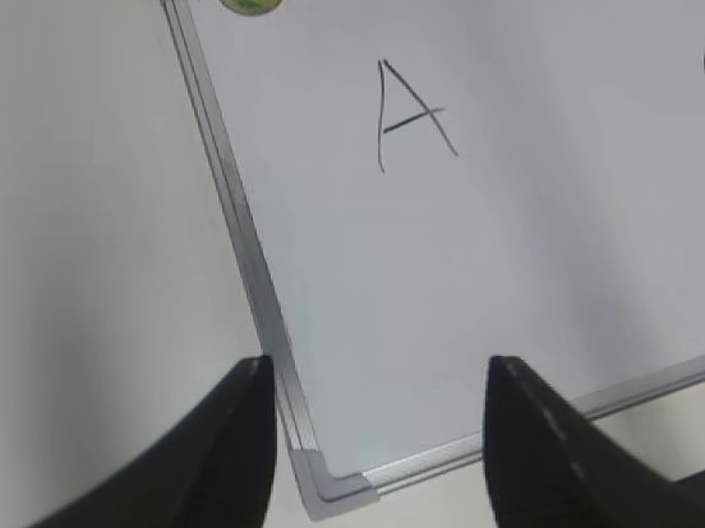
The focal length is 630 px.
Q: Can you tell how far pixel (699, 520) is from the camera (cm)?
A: around 6.9 centimetres
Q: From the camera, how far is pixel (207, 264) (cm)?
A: around 39.7 centimetres
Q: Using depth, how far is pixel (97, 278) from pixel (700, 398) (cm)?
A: around 37.2 centimetres
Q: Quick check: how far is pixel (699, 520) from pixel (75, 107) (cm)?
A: around 41.4 centimetres
